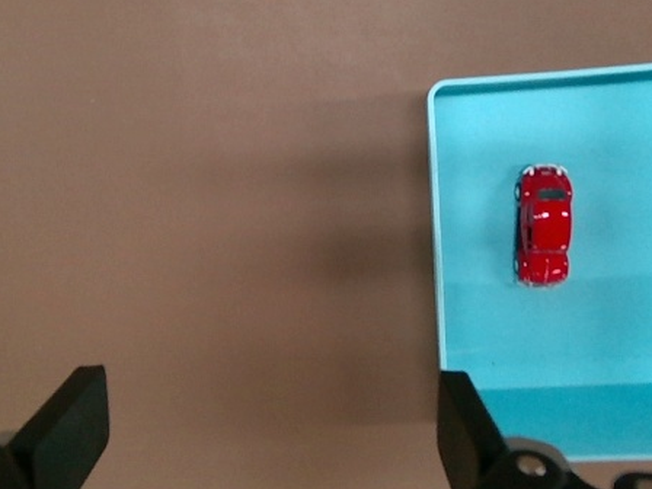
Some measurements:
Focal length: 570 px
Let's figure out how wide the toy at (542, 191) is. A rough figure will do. 4 cm
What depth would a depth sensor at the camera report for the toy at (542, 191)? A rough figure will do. 49 cm
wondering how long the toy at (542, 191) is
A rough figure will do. 11 cm
